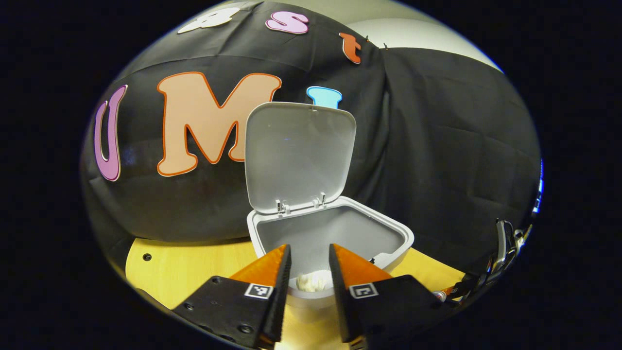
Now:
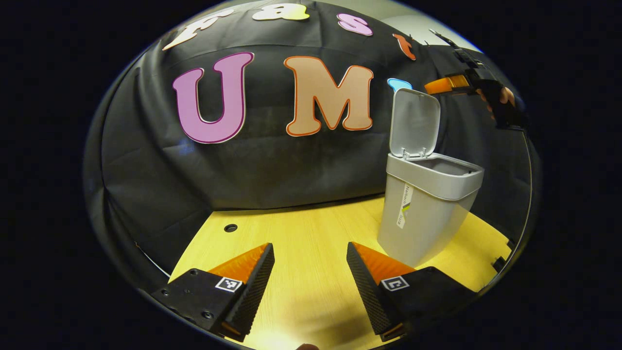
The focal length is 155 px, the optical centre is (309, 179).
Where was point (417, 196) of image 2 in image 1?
hidden
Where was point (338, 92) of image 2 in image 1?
[221, 114]
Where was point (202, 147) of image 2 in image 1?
[108, 182]
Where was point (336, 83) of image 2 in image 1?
[219, 102]
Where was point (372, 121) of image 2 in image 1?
hidden
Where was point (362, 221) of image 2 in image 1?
hidden
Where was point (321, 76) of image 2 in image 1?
[199, 95]
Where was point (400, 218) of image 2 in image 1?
hidden
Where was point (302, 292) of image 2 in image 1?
out of view
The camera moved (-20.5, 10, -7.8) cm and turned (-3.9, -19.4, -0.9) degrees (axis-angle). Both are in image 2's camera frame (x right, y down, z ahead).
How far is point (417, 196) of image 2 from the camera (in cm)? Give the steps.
Match in image 1: hidden, so can't triangulate
Depth ~ 23.3 cm
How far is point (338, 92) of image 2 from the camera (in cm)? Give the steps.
Match in image 1: (221, 114)
Lens distortion: too large to triangulate
Depth ~ 42.7 cm
